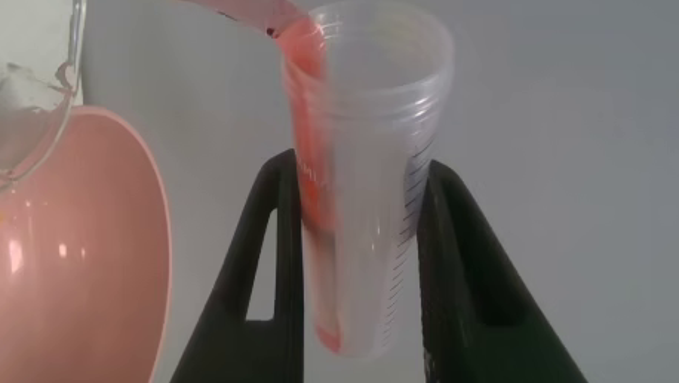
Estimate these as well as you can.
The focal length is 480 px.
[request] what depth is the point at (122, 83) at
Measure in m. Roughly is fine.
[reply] 0.28 meters
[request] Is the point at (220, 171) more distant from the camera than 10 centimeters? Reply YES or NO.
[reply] YES
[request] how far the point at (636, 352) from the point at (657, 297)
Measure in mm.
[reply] 40 millimeters
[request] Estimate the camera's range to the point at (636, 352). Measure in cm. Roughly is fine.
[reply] 32 centimeters
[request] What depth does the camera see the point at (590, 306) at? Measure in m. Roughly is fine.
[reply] 0.31 meters
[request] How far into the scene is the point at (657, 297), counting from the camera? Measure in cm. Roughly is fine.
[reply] 31 centimeters
